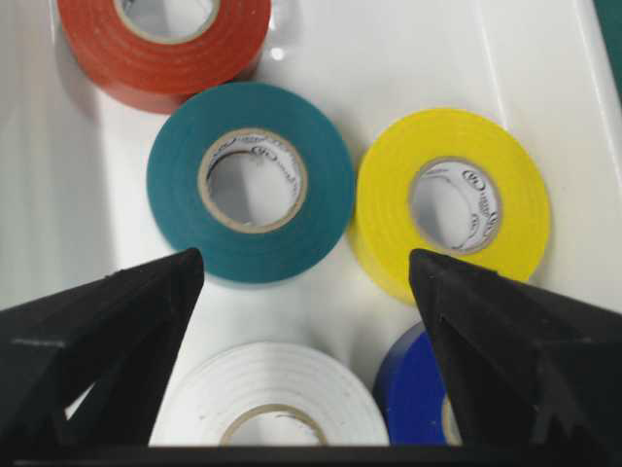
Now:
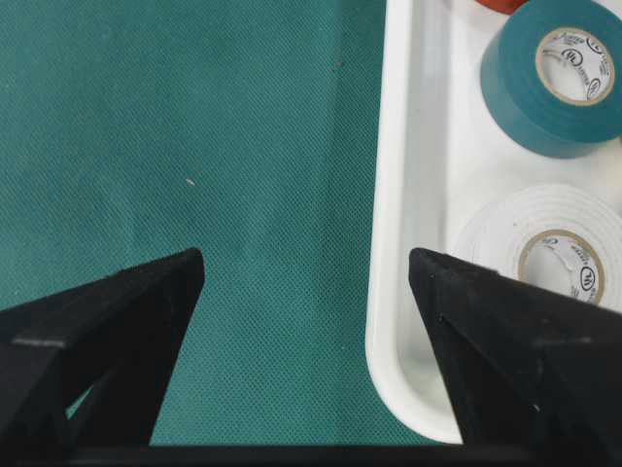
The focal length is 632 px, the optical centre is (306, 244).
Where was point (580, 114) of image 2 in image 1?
[267, 243]
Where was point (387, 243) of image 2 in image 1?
out of view
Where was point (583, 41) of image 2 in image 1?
[264, 139]
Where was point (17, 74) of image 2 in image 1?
out of view
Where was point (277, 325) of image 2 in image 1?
out of view
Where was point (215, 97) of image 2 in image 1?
out of view
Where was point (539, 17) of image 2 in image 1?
[196, 124]
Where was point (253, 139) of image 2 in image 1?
out of view
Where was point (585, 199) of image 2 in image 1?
[290, 356]
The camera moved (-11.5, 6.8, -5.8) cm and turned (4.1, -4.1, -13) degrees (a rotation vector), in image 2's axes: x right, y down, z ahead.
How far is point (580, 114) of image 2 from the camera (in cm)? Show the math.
Same point in image 1: (267, 243)
Lens distortion: small
Corrected for the turn = (267, 243) rotated by (-4.1, 4.1, 13) degrees = (308, 284)
Parallax in x = 308 - 580 = -272 px
Pixels from centre = 308 - 306 = 2 px
Depth = (focal length × move right - pixels from centre × move ahead) / parallax = (632 × (-11.5) - 2 × (-5.8)) / (-272) = (-7268 - (-11.6)) / (-272) = -7256.4 / (-272) = 26.7 cm
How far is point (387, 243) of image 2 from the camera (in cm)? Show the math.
Same point in image 1: out of view, so can't triangulate
Depth by eye ≈ 21.9 cm
